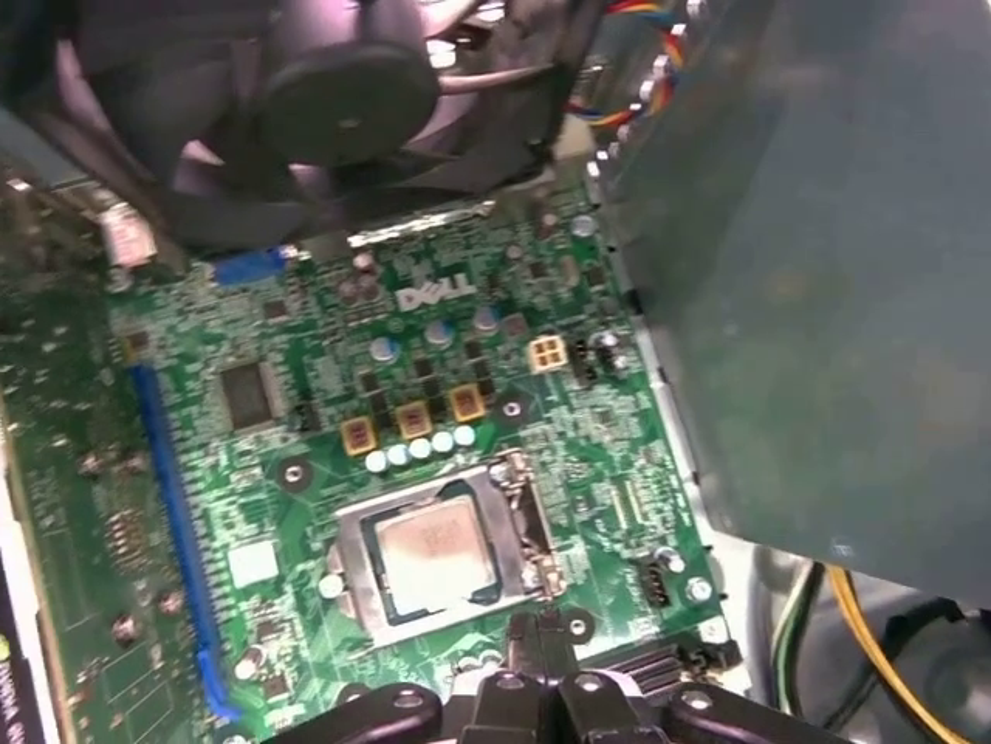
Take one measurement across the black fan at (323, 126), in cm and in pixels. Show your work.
Actual size ≈ 10.2 cm
Opposite edges: (34, 126), (559, 126)
Apparent size = 559 - 34 = 525 px
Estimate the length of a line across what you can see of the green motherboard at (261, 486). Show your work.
Actual size ≈ 18.0 cm
Opposite edges: (25, 522), (661, 427)
Apparent size = √((661 - 25)² + (522 - 427)²) = 643 px
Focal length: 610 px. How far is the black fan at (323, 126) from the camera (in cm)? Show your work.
Depth = focal length × actual size / apparent size = 610 × 10.2 / 525 = 11.9 cm
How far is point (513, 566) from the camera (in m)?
0.202
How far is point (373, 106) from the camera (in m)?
0.115
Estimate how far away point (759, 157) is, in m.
0.136
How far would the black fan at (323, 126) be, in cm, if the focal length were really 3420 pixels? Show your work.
Depth = focal length × actual size / apparent size = 3420 × 10.2 / 525 = 66.4 cm
